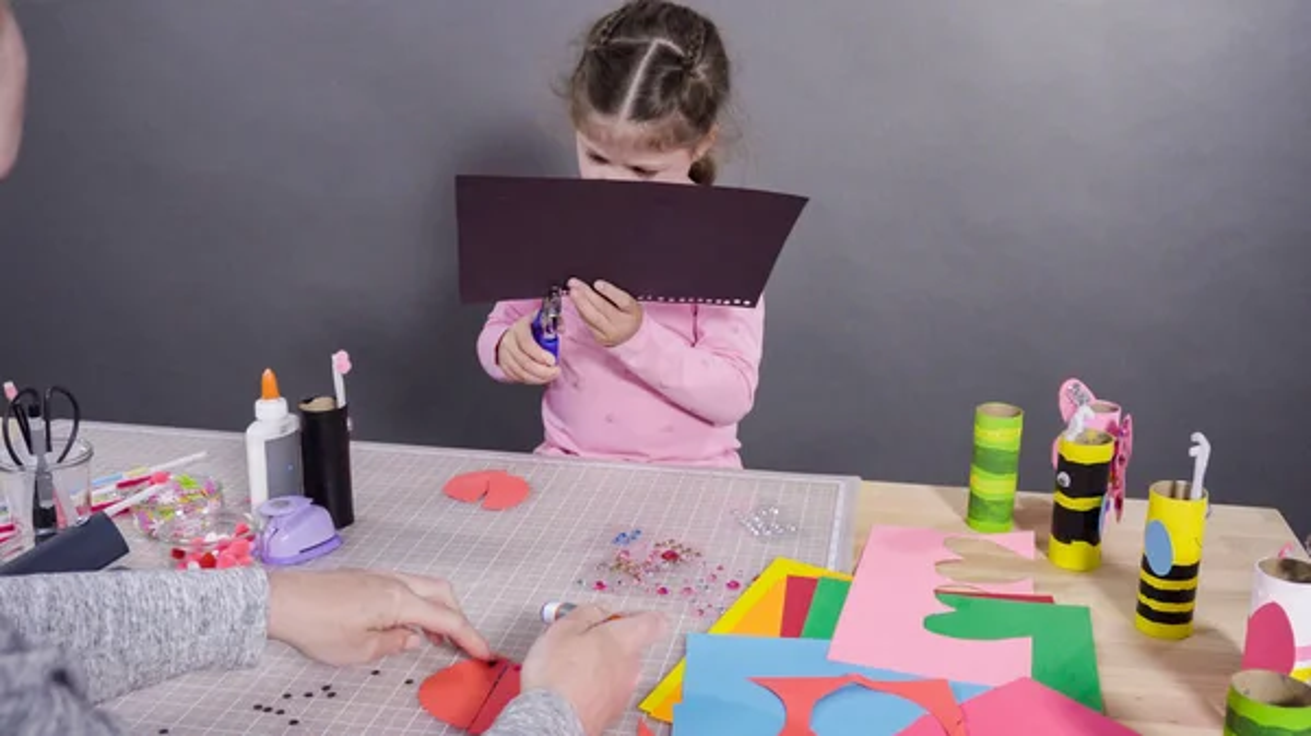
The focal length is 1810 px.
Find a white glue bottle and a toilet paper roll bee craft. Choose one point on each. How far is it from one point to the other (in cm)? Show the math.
White glue bottle: pixel (274, 446), depth: about 147.0 cm
Toilet paper roll bee craft: pixel (1174, 551), depth: about 130.1 cm
Offset in the image plane: about 68.7 cm
Depth offset = 147.0 - 130.1 = 16.9 cm
Straight-line distance = sqrt(offset in the image plane^2 + depth offset^2) = sqrt(68.7^2 + 16.9^2) = 70.7 cm
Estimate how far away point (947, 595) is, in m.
1.359
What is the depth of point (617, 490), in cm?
154.9
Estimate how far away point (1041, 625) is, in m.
1.316
